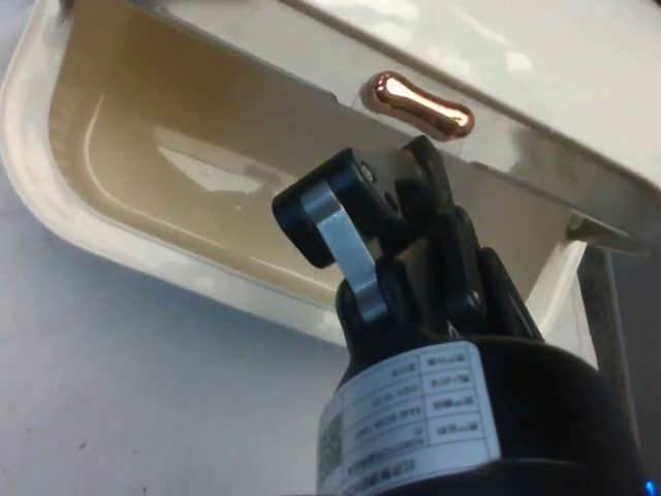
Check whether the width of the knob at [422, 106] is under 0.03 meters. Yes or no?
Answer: yes
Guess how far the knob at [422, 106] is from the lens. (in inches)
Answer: 10.0 inches from the camera.
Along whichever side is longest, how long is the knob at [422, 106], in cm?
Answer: I make the knob at [422, 106] about 4.8 centimeters.
